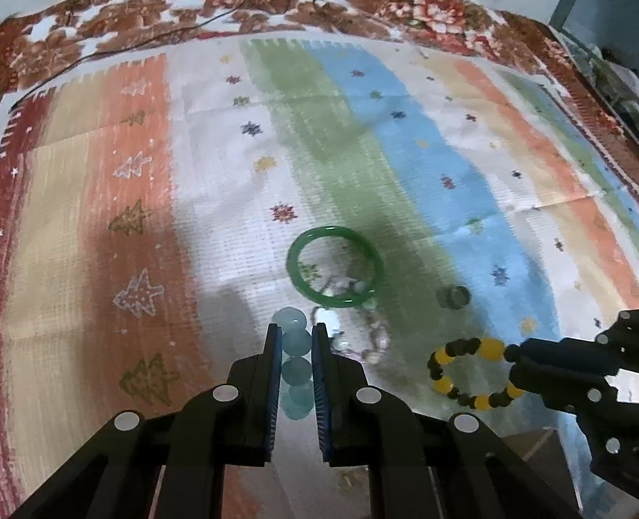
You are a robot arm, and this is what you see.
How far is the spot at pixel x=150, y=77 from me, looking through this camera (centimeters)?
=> 34.0 centimeters
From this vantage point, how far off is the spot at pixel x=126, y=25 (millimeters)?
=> 404 millimeters
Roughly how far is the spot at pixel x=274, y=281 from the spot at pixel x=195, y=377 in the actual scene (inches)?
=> 3.6 inches
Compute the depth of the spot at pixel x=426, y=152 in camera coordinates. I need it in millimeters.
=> 353 millimeters
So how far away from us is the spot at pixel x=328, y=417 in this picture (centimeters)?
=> 7.4 centimeters
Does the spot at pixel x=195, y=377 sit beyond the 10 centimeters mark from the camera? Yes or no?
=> yes
